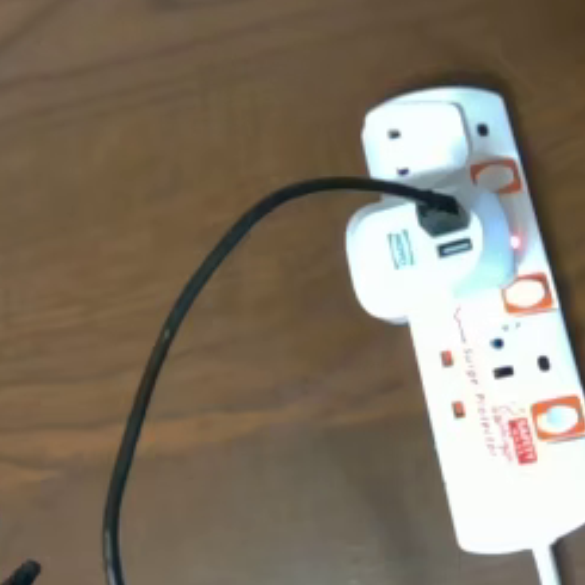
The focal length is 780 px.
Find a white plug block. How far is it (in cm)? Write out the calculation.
Pixel: (514, 423)
Edges: (401, 96), (530, 548)
Apparent size = √((530 - 401)² + (548 - 96)²) = 470 px
Actual size ≈ 20.7 cm
Depth = focal length × actual size / apparent size = 780 × 20.7 / 470 = 34.4 cm
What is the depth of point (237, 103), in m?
0.423
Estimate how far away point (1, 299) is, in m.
0.438
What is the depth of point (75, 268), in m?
0.429
